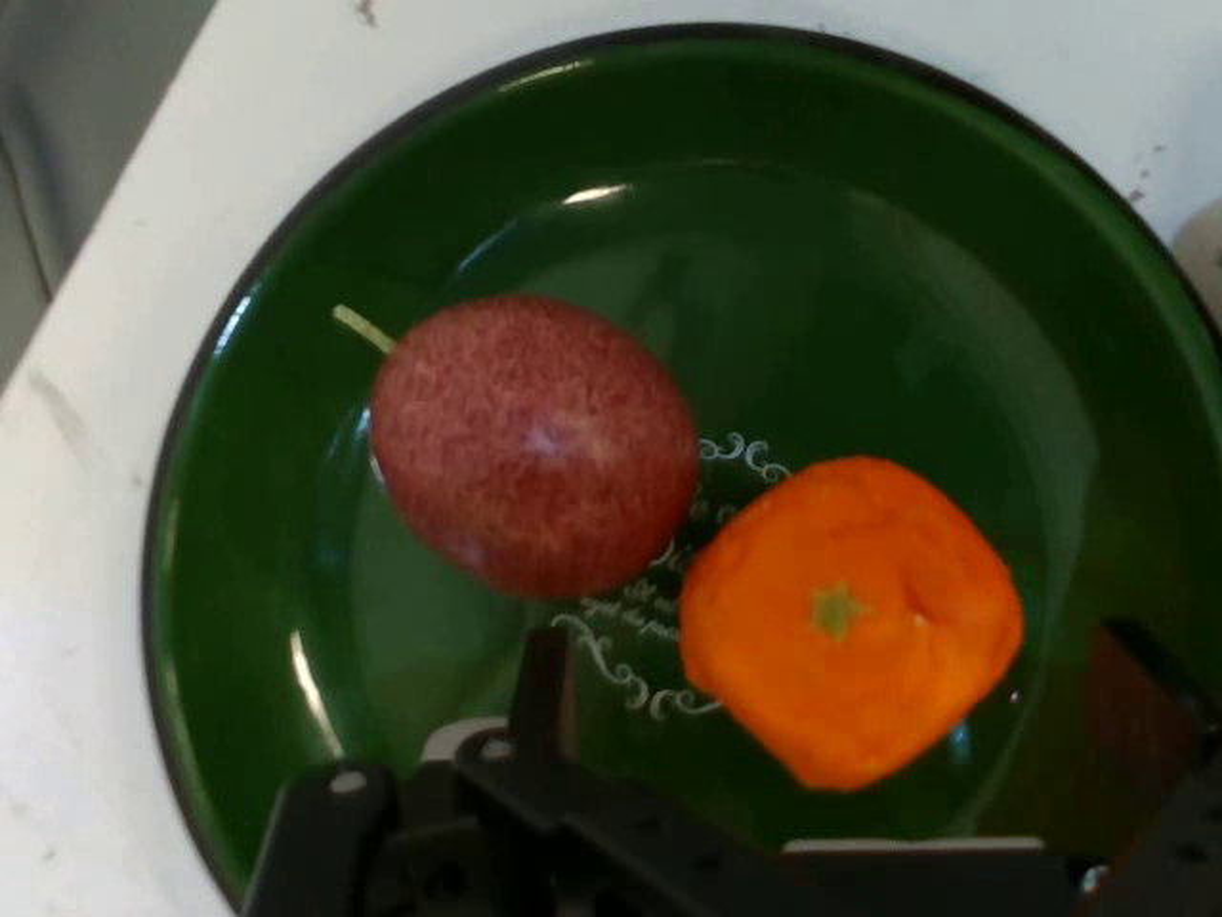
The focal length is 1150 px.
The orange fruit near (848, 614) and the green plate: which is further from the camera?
the green plate
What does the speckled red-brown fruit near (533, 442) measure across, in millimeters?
That'd be about 64mm.
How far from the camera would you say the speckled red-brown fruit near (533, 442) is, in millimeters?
205mm.
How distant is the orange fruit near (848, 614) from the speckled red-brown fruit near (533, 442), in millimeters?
Somewhere around 63mm.
